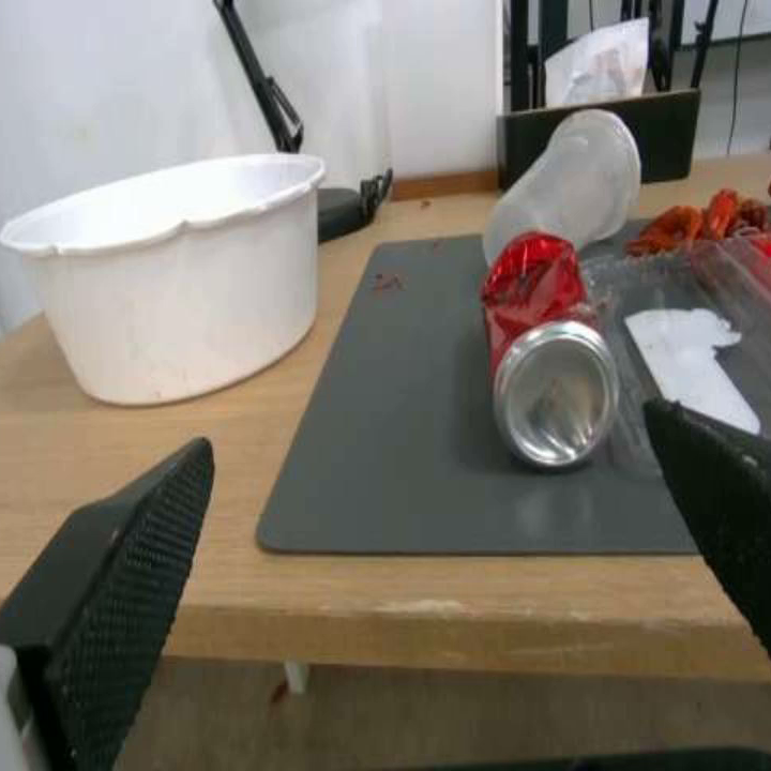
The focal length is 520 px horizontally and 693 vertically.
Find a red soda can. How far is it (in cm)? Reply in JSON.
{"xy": [543, 342], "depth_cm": 22.6}
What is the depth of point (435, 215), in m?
0.656
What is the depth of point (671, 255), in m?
0.388
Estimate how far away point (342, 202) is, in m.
0.649
